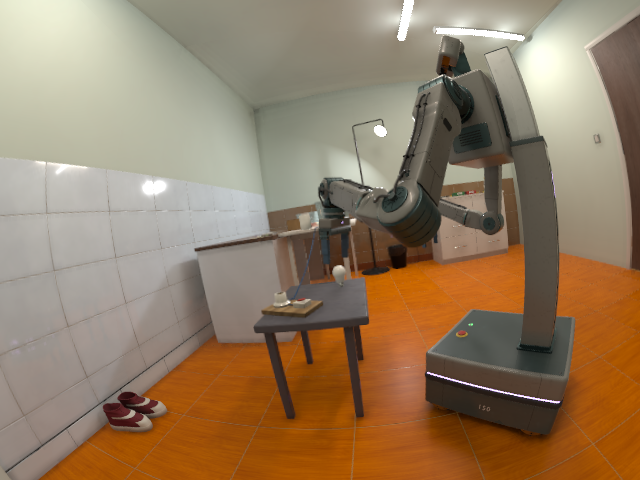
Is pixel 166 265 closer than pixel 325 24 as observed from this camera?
Yes

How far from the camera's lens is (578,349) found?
76.5 centimetres

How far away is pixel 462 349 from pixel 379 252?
2.820 metres

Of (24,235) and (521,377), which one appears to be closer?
(521,377)

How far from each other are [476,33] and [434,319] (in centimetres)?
288.7

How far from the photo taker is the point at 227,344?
1743mm

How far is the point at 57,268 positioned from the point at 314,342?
1.516 m

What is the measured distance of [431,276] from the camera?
2669 millimetres

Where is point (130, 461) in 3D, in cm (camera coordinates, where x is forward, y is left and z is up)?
(57.7, 72.7, -84.9)

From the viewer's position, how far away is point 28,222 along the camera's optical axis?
617 mm

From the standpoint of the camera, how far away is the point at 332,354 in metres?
1.438

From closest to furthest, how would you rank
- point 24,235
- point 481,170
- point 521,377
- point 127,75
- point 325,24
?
point 521,377
point 24,235
point 127,75
point 325,24
point 481,170

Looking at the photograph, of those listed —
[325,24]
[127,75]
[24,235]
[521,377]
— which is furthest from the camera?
[325,24]

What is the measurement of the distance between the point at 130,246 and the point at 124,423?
94.9 centimetres

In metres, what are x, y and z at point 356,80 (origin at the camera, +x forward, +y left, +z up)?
(3.163, -0.498, 2.174)

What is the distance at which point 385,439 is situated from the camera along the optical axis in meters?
0.720

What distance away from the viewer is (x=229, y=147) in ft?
8.963

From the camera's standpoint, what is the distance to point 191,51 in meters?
1.897

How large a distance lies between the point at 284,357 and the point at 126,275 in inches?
40.71

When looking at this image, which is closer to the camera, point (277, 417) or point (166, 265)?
point (277, 417)

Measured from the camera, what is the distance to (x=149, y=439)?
73.0 cm

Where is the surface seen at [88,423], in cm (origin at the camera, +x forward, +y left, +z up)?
(66.5, 104.6, -82.9)

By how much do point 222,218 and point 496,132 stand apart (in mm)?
2334
